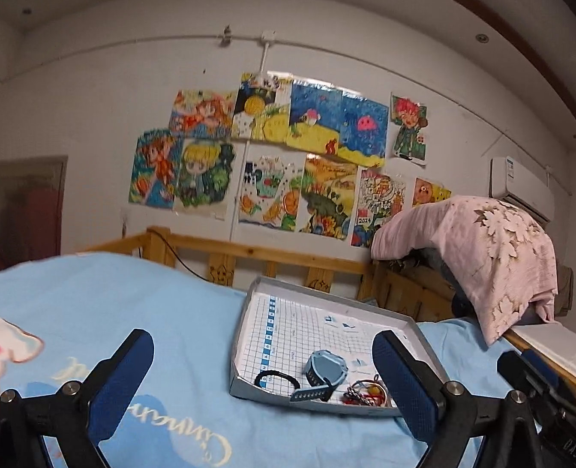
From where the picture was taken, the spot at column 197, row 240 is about 1135 mm away.
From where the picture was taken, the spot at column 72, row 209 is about 1081 mm away.
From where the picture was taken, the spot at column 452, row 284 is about 663 mm away.
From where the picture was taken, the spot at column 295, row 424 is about 246 mm away.
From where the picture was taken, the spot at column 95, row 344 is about 211 mm away.
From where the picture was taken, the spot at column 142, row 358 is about 84 mm away.
